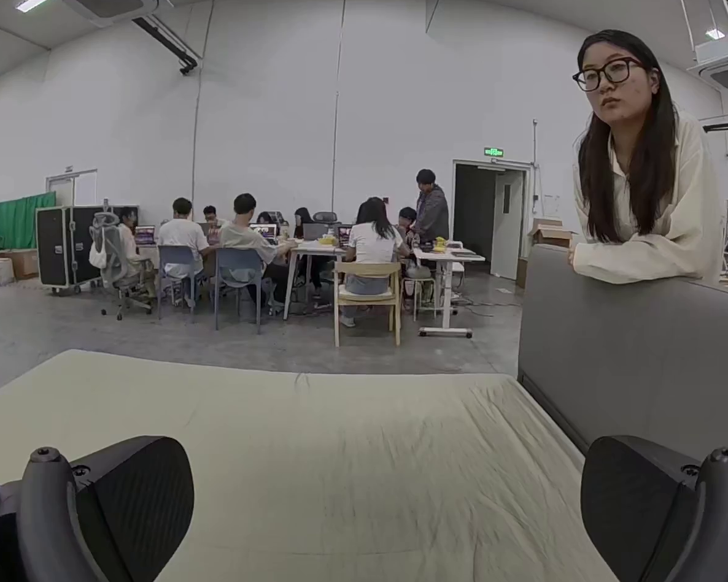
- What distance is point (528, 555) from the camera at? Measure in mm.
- 478 millimeters
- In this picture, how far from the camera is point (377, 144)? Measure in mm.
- 5579 millimeters
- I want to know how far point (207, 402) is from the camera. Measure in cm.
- 102.5 centimeters
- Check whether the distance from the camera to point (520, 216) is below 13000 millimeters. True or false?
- True
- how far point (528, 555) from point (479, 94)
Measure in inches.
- 259.4 inches
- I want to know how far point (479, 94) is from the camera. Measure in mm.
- 5387 millimeters
